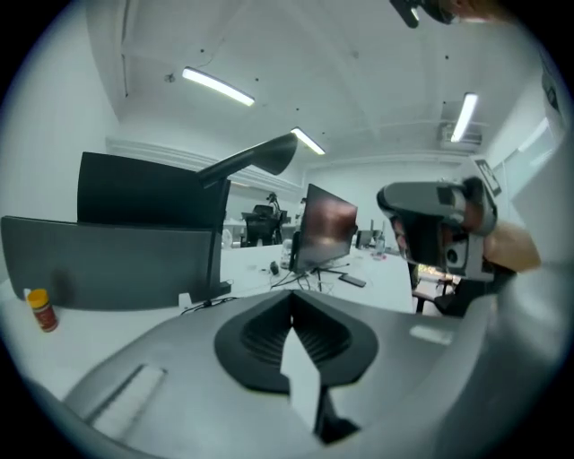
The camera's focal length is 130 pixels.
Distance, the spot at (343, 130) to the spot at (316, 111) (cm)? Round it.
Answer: 95 cm
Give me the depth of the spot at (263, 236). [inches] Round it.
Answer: 90 in
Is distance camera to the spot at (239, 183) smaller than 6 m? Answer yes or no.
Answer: yes
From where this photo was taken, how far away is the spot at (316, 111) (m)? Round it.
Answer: 2.44 m
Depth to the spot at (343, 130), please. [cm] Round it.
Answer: 292 cm
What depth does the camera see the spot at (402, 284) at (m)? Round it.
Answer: 0.67 m
